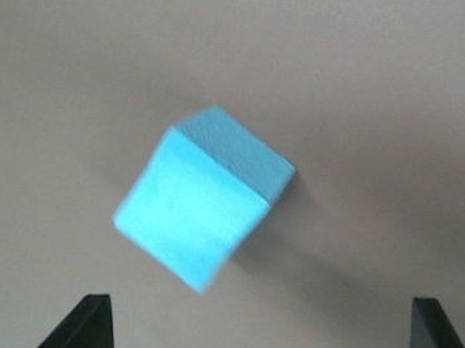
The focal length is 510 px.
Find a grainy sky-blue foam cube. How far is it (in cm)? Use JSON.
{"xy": [213, 180], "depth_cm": 24.3}
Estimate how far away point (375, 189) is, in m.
0.291
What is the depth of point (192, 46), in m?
0.295
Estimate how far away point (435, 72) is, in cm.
27.1
